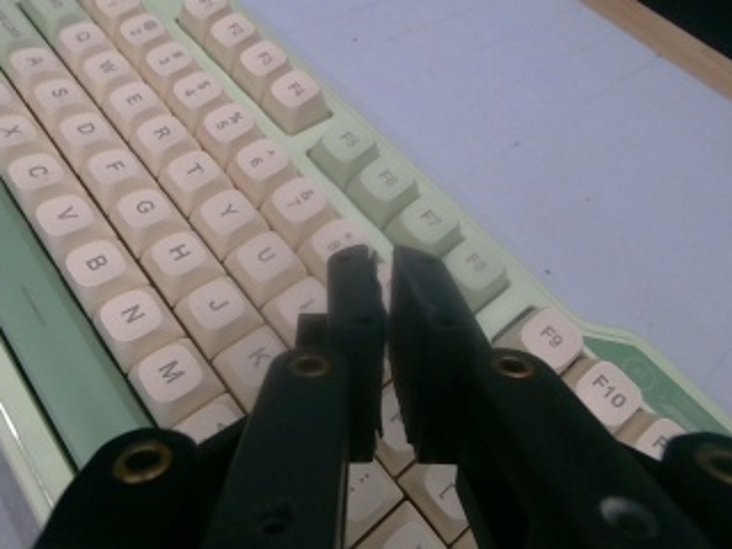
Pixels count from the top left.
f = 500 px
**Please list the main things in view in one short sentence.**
A green and cream keyboard, a pale surface and a black gripper are in view.

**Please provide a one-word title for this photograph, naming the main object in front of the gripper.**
Keyboard

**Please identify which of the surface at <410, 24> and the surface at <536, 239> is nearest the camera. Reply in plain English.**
Should be the surface at <536, 239>.

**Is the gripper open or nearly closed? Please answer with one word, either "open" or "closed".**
Closed

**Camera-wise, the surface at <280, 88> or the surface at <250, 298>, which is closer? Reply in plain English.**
The surface at <250, 298>, I think.

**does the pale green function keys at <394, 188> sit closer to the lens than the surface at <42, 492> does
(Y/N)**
N

